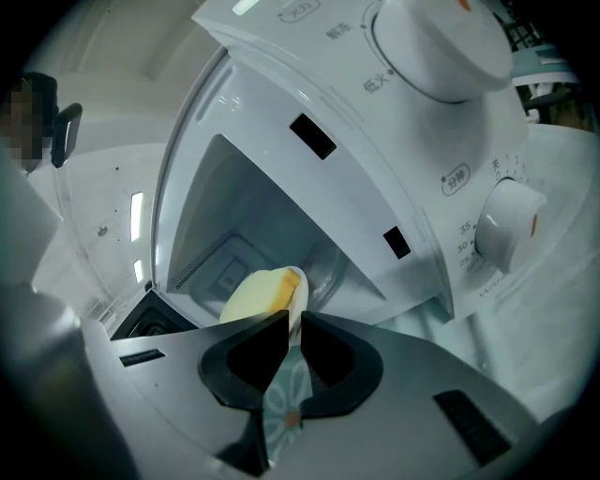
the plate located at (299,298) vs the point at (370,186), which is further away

plate located at (299,298)

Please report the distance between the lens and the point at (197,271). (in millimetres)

265

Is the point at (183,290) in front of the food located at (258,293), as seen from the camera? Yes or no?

No.

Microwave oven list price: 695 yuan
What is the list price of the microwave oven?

695 yuan

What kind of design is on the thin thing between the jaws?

It has a pale flower-like or leafy pattern on a grey-green background, with an orange-brown centre.

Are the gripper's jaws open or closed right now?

The jaws are closed around a thin item with a patterned surface.

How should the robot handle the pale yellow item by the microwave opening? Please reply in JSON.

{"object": "pale yellow item", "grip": "hold its support rather than squeezing the item", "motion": "move slowly and keep it level", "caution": "avoid bumping the edges of the opening"}

